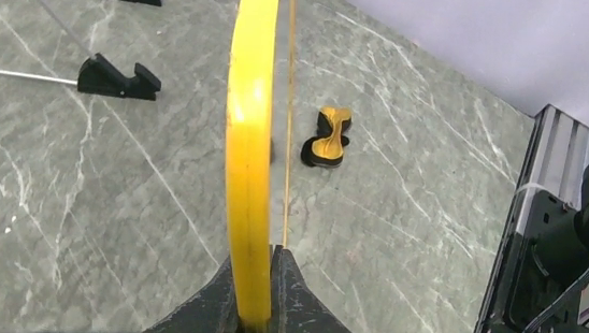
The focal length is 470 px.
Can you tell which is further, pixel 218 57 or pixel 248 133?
pixel 218 57

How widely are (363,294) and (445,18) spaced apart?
452 mm

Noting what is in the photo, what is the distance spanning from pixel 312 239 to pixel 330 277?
0.129 feet

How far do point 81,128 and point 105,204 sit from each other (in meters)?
0.084

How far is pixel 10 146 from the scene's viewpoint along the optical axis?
14.97 inches

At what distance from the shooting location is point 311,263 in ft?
1.321

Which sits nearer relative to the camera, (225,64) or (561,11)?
(225,64)

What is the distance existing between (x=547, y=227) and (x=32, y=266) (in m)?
0.505

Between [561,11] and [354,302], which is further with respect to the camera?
[561,11]

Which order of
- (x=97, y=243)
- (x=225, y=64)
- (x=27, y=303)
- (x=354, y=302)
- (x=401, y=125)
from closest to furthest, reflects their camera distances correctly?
(x=27, y=303) → (x=97, y=243) → (x=354, y=302) → (x=225, y=64) → (x=401, y=125)

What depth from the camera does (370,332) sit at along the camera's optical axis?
1.247 ft

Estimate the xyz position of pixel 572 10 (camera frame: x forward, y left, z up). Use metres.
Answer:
(0.602, -0.350, 0.196)

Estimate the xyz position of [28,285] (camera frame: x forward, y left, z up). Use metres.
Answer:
(0.319, 0.189, -0.084)

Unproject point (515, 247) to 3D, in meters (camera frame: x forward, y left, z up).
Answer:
(0.485, -0.232, -0.086)

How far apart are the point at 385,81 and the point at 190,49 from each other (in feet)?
0.795

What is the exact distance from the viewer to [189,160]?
0.428m

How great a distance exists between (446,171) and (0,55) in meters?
0.471

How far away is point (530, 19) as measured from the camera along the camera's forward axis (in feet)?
2.072

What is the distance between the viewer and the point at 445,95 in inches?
24.48

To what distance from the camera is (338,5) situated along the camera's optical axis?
0.668m

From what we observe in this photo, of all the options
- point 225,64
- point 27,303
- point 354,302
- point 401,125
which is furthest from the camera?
point 401,125

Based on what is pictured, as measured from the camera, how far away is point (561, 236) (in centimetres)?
44.5

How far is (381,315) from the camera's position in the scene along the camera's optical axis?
0.392 m
